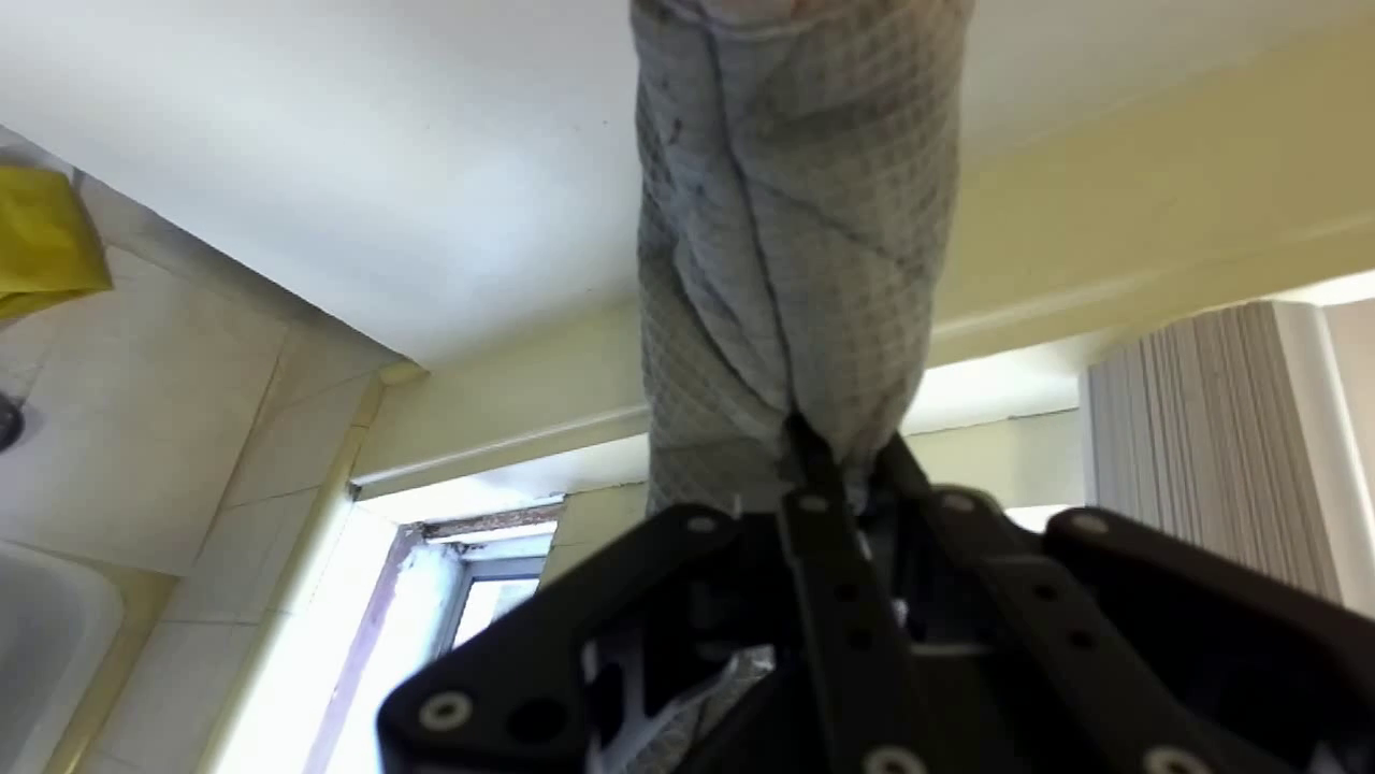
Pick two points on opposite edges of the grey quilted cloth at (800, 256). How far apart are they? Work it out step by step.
Real size ≈ 6.2 cm
Edge pixels: (638, 256), (942, 256)
Size in pixels = 942 - 638 = 304 px
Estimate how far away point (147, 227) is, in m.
0.78
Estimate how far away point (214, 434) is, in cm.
79.6
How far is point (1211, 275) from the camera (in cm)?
23.9
